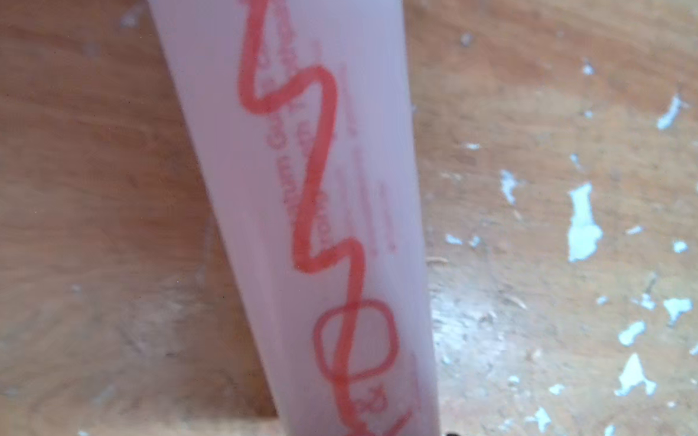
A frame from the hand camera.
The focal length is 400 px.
Input: Depth estimate for the spot at pixel <596, 81>, please. Give it in inches.
Output: Around 3.6 in.
Input: Could you tell me how far apart the spot at pixel <175, 342> and the spot at pixel <113, 284> really are, in inches?
Output: Around 0.7 in.
Input: Taking 9 in as the threshold, is the spot at pixel <654, 371> beyond it from the camera? Return a boolean.
Output: False
Input: what's the real distance the spot at pixel <438, 181> to the spot at pixel <654, 371>
Give it in inches.
Output: Around 3.7 in.
Input: What's the spatial distance between the spot at pixel <82, 261> and the spot at pixel <596, 81>, in inches?
Output: Around 4.8 in.
Input: What is the distance between the camera and the spot at pixel <82, 261>, in inches?
Output: Around 3.4 in.
Input: Guess how far the spot at pixel <113, 284> is from the lens. Give it in inches.
Output: Around 3.5 in.
Input: Find the depth of the spot at pixel <175, 342>. Give it in inches.
Output: Around 3.7 in.
